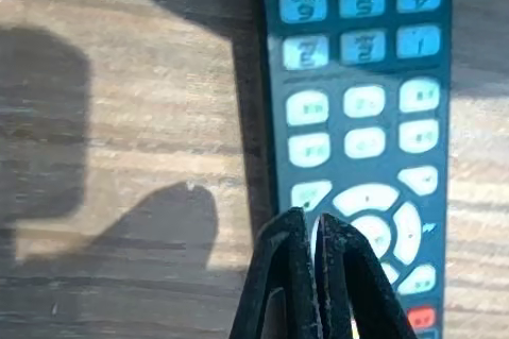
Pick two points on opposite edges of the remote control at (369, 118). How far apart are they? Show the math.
Real size ~ 4.7 cm
Opposite edges: (270, 125), (446, 114)
Size in the image = sqrt((446 - 270)**2 + (125 - 114)**2) = 176 px
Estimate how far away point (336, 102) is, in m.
0.172
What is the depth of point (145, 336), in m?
0.203
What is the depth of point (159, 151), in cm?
18.7
